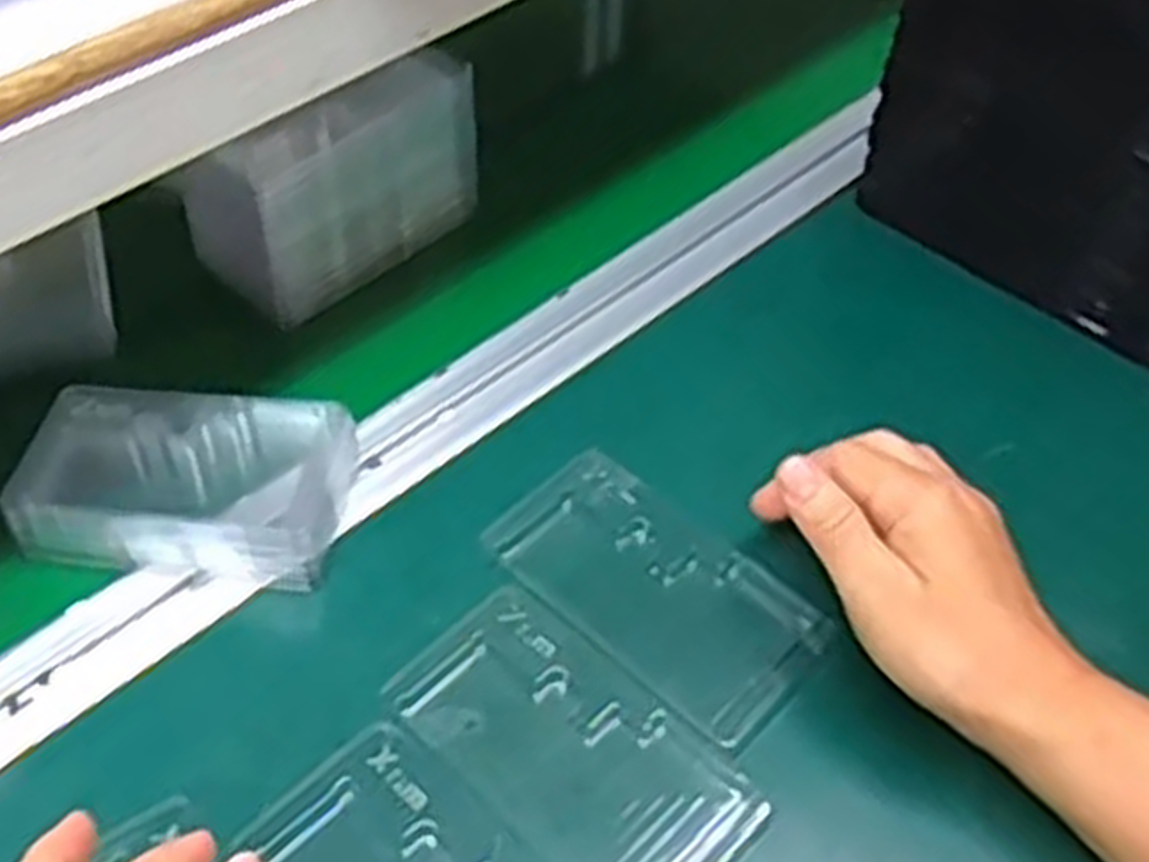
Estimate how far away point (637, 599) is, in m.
0.535
